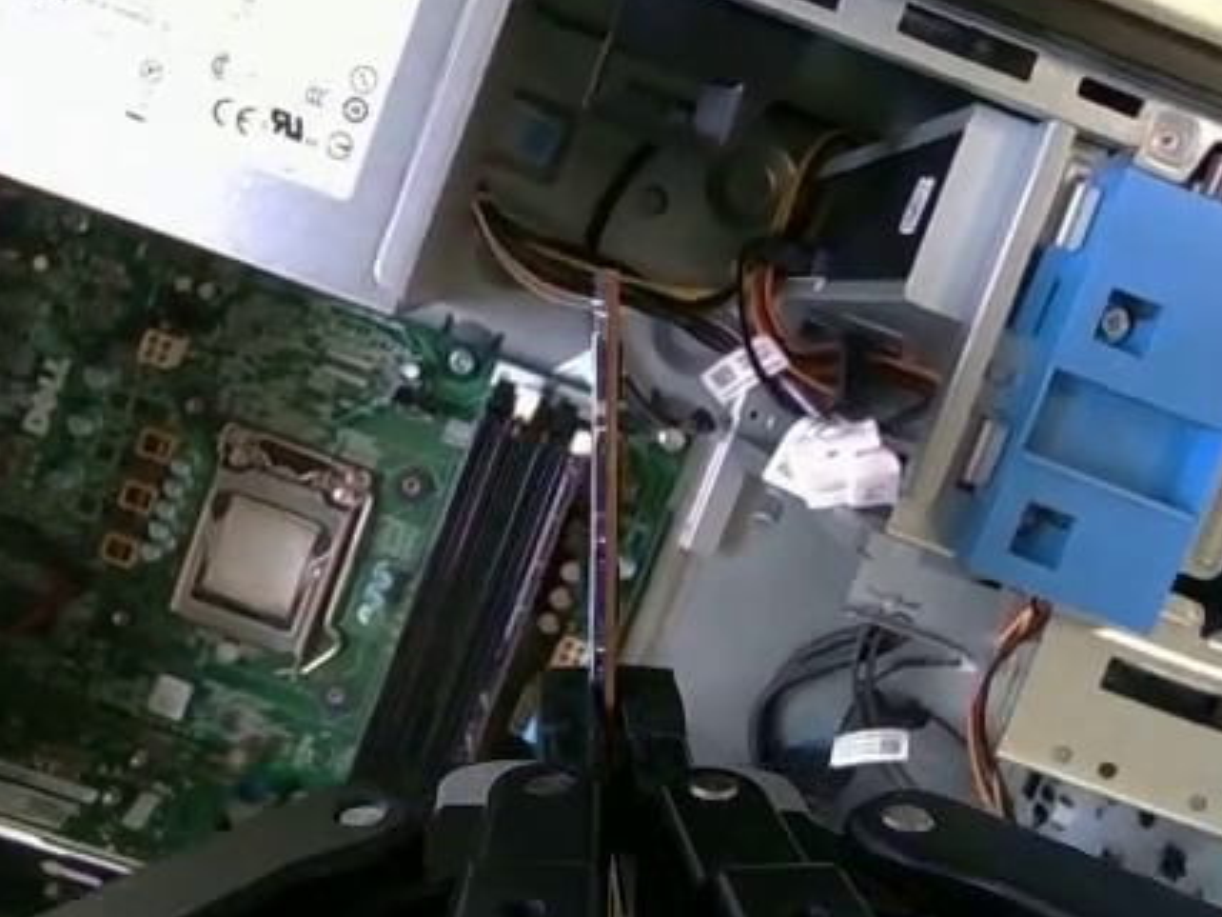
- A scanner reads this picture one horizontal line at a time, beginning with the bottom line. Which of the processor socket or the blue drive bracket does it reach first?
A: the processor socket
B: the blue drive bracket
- A
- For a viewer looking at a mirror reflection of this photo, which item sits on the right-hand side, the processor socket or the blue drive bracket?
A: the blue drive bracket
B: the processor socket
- B
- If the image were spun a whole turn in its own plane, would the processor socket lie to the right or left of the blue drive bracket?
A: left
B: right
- A
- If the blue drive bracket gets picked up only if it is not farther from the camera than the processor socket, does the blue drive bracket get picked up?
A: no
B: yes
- B
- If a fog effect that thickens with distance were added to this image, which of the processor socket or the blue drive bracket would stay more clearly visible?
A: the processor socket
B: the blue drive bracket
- B
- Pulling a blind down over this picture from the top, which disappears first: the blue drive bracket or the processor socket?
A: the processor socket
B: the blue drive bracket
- B
